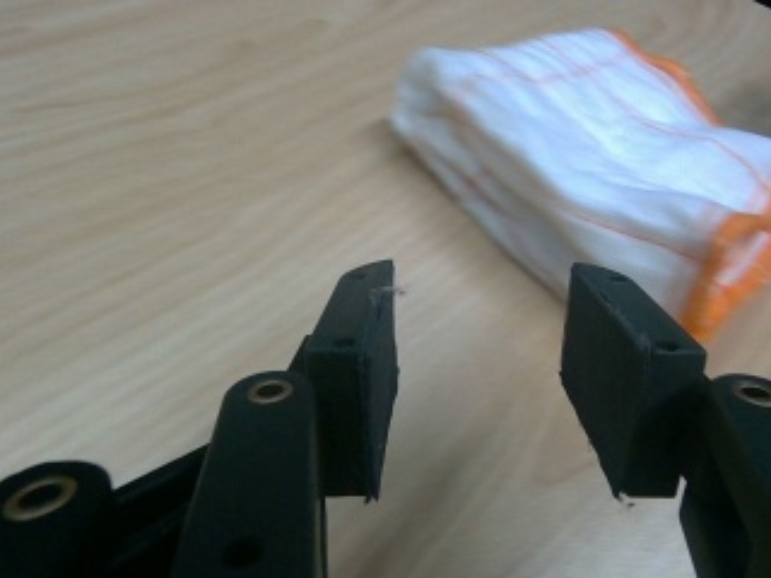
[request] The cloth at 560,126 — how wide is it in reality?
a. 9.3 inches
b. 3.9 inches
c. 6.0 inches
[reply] c
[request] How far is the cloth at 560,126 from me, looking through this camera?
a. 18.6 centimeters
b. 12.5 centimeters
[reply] a
